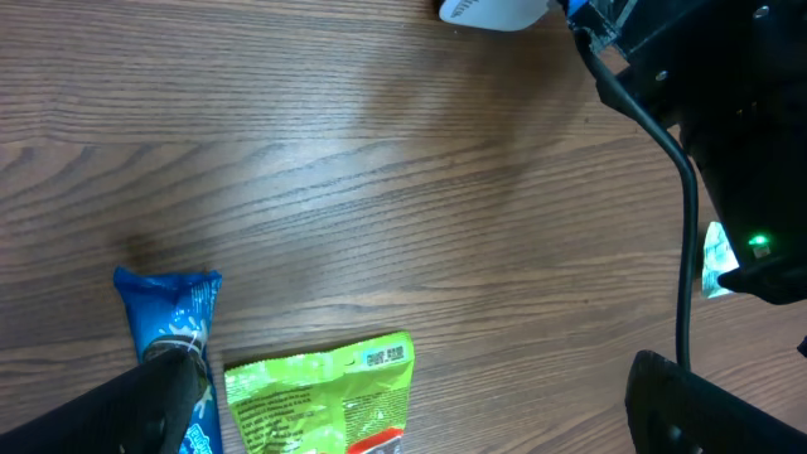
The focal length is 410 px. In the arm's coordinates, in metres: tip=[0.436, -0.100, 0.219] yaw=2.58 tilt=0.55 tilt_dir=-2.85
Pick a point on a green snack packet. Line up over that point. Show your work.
Green snack packet: at (318, 402)
Spot straight below the gripper: (290, 258)
Gap right in the image ≈ 0.018 m
Gap up in the image ≈ -0.106 m
Image right, in the arm's axes = (cos(yaw), sin(yaw)) = (cos(2.58), sin(2.58)) = (-0.846, 0.533)
Image up, in the arm's axes = (-sin(yaw), cos(yaw)) = (-0.533, -0.846)
Move = gap right * image right + gap up * image up = 0.018 * (-0.846, 0.533) + (-0.106) * (-0.533, -0.846) = (0.041, 0.099) m
Goal = tip + move = (0.436, -0.100) + (0.041, 0.099) = (0.477, -0.001) m
Distance to move = sqrt(0.041^2 + 0.099^2) = 0.107 m
Lined up before the move (within 0.02 m)? 0.107 >= 0.02, so no
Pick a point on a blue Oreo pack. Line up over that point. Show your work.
Blue Oreo pack: at (169, 300)
Spot straight below the gripper: (290, 258)
Gap right in the image ≈ -0.075 m
Gap up in the image ≈ -0.019 m
Image right, in the arm's axes = (cos(yaw), sin(yaw)) = (cos(2.58), sin(2.58)) = (-0.846, 0.533)
Image up, in the arm's axes = (-sin(yaw), cos(yaw)) = (-0.533, -0.846)
Move = gap right * image right + gap up * image up = -0.075 * (-0.846, 0.533) + (-0.019) * (-0.533, -0.846) = (0.074, -0.024) m
Goal = tip + move = (0.436, -0.100) + (0.074, -0.024) = (0.510, -0.124) m
Distance to move = sqrt(0.074^2 + (-0.024)^2) = 0.078 m
Lined up before the move (within 0.02 m)? 0.078 >= 0.02, so no
